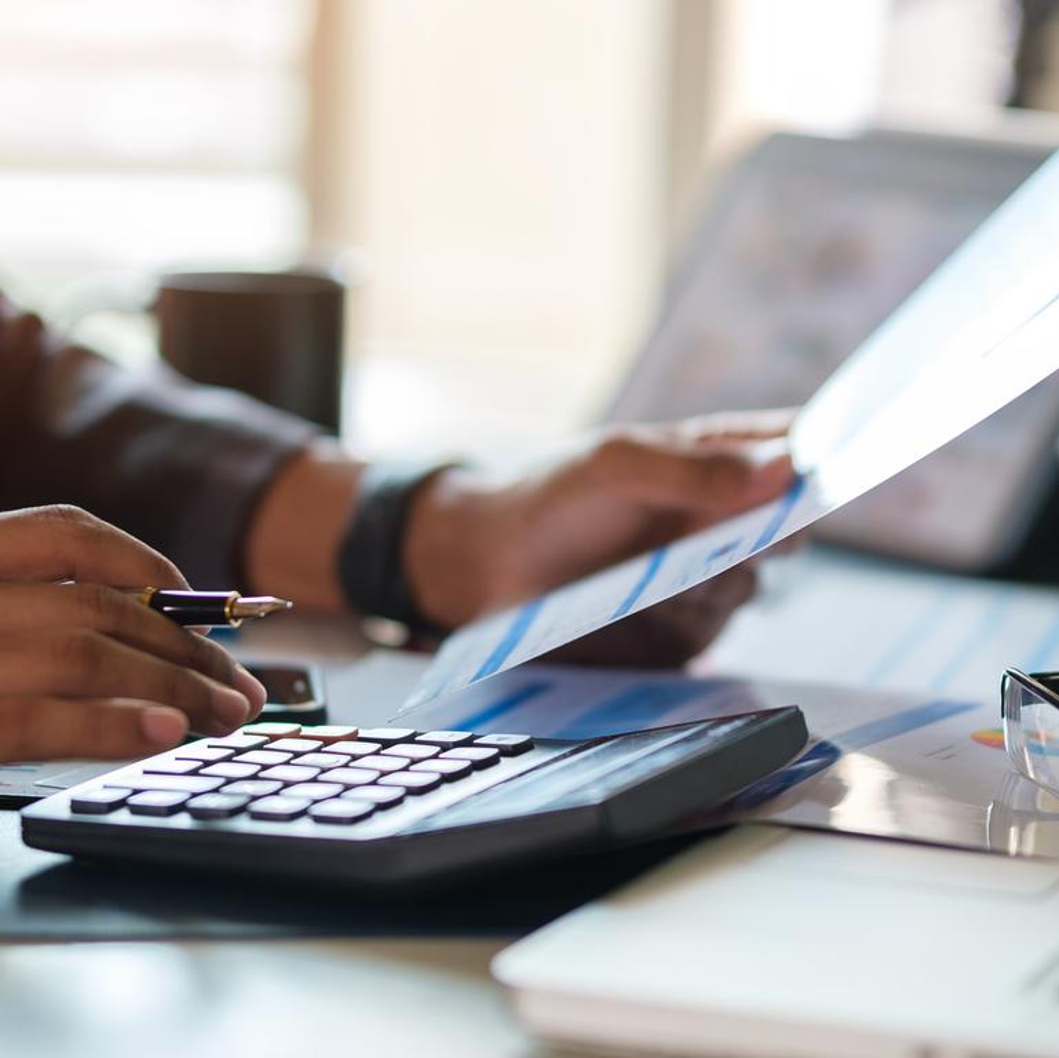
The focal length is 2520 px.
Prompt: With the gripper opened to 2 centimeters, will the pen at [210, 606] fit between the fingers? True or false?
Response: true

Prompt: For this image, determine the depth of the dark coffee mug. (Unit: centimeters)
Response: 107.9

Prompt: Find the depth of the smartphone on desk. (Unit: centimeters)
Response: 75.7

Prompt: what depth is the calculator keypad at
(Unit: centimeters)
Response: 62.8

